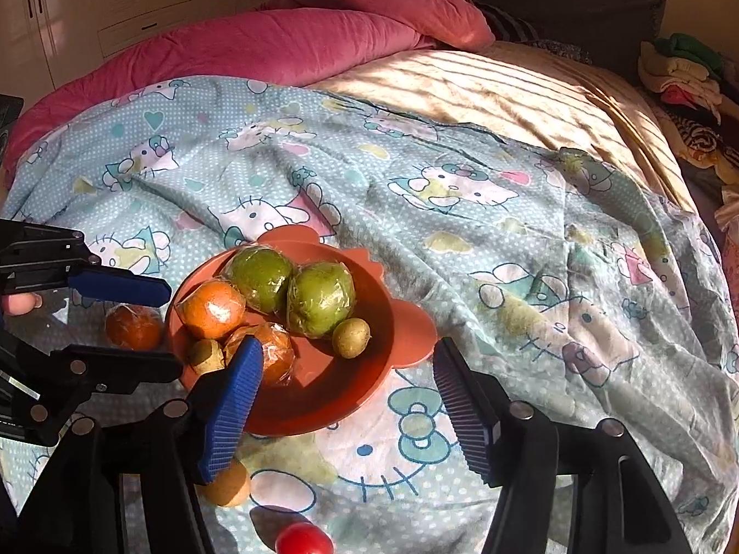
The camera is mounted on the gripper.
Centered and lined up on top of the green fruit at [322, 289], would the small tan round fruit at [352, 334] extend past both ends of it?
no
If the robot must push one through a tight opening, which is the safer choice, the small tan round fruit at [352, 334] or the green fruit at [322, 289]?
the small tan round fruit
